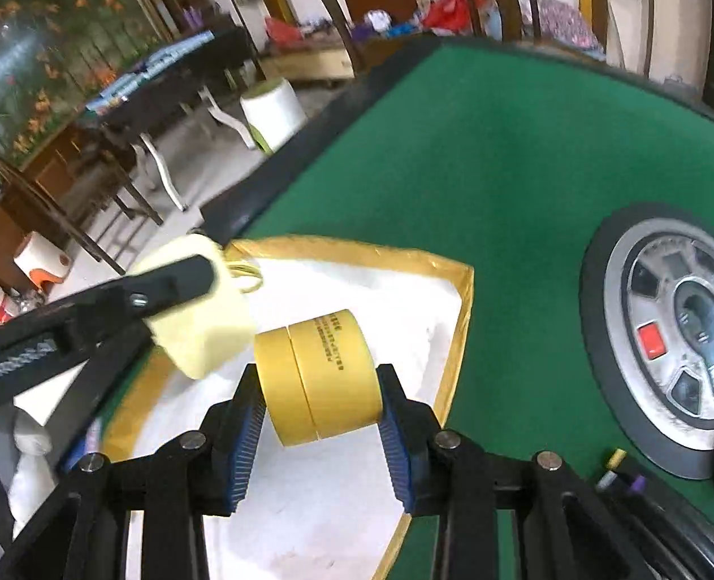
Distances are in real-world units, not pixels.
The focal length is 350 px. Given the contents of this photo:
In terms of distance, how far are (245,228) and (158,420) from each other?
19.3 centimetres

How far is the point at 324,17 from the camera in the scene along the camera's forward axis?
1.96 metres

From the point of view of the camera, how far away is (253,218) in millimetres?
323

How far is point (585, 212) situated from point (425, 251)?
146 mm

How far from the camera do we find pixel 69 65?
1.51 meters

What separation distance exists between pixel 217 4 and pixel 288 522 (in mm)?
3404

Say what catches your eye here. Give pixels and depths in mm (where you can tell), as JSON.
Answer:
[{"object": "felt", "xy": [519, 171], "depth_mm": 279}, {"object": "white bin", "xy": [274, 112], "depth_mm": 1466}, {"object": "block", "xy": [203, 318], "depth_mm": 143}, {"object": "yellow tape roll", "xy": [318, 375], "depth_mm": 103}, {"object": "round grey control panel", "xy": [688, 341]}]

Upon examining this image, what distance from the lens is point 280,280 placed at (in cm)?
26.4

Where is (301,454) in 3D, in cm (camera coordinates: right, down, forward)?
(-3.1, 9.6, 18.5)

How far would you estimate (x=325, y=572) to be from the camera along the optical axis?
0.14 metres

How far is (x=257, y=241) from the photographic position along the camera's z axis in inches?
11.16

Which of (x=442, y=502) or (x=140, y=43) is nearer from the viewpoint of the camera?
(x=442, y=502)

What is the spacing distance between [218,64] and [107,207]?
4.575 feet

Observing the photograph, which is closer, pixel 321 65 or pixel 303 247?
pixel 303 247

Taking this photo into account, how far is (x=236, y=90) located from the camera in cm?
227.1

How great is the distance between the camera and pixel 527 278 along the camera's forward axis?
22.3cm

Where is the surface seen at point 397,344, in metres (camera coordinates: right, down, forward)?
(0.025, 0.034, 0.213)

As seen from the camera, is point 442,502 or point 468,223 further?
point 468,223
